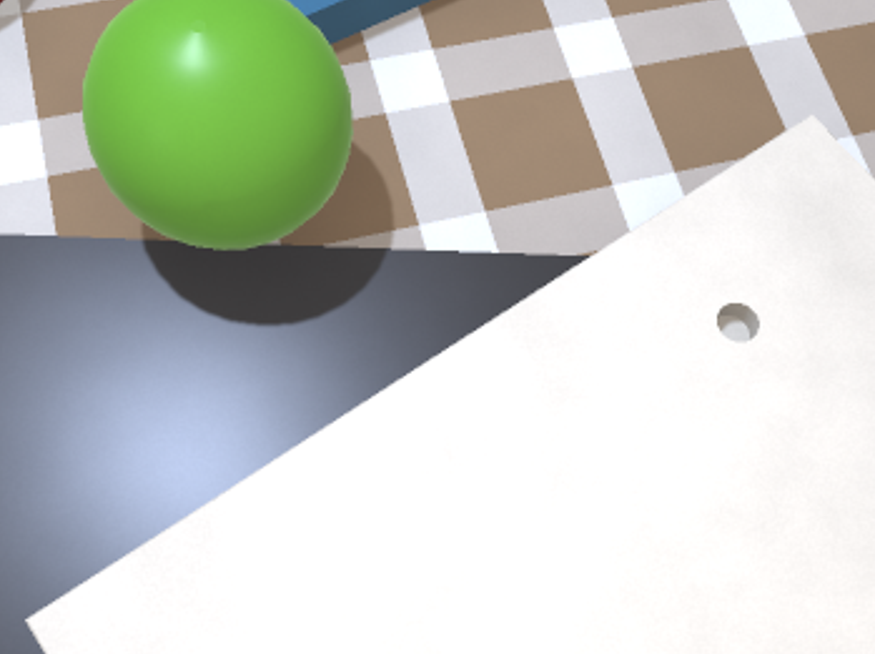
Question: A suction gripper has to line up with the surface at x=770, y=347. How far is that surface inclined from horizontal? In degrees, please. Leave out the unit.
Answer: 1

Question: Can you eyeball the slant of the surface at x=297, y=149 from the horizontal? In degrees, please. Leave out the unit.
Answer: 62

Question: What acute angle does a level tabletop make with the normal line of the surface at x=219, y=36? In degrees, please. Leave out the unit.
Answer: 81

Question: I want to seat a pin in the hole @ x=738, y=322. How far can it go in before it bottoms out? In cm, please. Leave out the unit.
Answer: 0.6

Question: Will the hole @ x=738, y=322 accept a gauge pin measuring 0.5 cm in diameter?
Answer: Yes

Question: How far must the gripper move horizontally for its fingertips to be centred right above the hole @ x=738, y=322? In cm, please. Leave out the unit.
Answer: 12.2

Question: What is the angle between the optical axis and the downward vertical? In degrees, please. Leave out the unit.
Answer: 25

